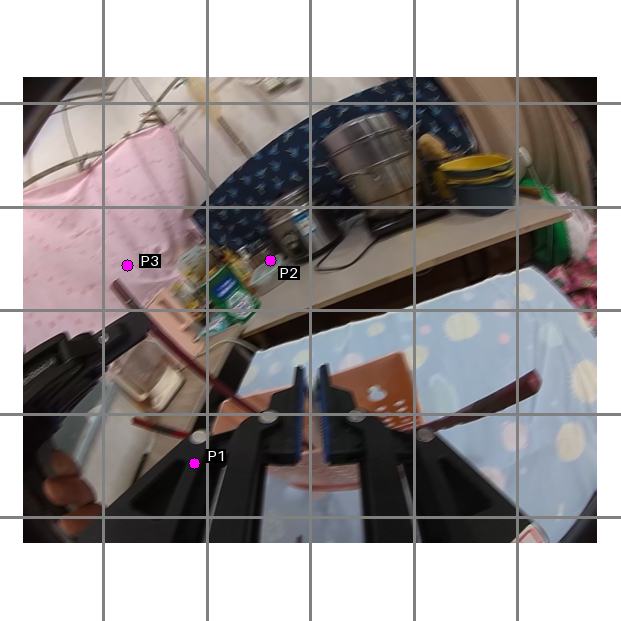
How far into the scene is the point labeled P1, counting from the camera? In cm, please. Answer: 4.8 cm
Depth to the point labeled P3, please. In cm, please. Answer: 67.9 cm
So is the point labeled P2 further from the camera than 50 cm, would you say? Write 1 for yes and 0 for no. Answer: 1
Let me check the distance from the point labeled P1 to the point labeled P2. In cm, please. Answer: 91.2 cm
